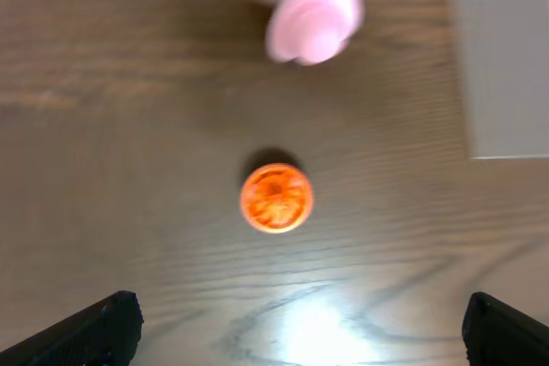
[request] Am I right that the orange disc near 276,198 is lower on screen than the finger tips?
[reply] no
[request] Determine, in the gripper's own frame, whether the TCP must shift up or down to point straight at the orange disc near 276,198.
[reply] down
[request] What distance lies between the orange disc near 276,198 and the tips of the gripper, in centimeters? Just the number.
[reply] 16.7
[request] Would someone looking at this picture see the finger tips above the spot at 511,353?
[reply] yes
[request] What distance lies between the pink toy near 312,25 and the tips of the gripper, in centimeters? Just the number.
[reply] 19.6
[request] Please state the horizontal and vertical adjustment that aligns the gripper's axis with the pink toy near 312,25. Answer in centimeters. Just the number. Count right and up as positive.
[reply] (1.2, 7.1)
